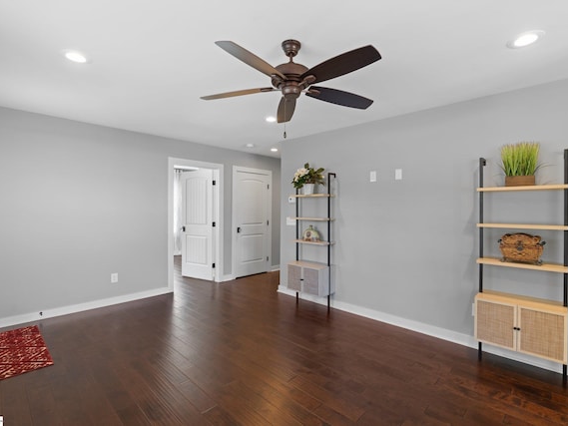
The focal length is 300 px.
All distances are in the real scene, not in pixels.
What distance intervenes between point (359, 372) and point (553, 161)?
2.60 metres

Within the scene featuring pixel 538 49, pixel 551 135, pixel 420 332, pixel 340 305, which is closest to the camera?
pixel 538 49

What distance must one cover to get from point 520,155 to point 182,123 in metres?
3.91

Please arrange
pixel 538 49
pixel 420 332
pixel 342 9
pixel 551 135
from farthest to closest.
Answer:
pixel 420 332, pixel 551 135, pixel 538 49, pixel 342 9

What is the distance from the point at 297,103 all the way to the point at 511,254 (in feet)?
8.46

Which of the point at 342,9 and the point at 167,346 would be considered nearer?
the point at 342,9

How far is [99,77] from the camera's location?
2717 mm

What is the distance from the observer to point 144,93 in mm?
3077

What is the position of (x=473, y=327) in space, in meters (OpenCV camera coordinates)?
(1.99, 1.20, 3.04)

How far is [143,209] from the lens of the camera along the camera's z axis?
4.74 m

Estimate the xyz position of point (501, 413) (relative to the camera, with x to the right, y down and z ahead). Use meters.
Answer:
(1.54, 1.42, 2.04)

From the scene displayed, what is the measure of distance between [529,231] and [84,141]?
542cm

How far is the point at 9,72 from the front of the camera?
2.67 m

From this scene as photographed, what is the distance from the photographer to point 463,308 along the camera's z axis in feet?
10.2

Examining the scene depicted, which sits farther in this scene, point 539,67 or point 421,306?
point 421,306

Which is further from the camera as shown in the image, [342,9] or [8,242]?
[8,242]

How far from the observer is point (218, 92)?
2992 mm

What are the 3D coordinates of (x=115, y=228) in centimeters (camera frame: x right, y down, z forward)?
(-249, 24, 447)

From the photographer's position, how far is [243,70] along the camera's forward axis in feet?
8.13

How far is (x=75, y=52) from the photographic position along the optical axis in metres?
2.28

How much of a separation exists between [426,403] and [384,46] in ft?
8.65

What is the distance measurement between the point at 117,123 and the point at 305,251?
10.9 ft

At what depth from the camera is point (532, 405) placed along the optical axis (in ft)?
6.97
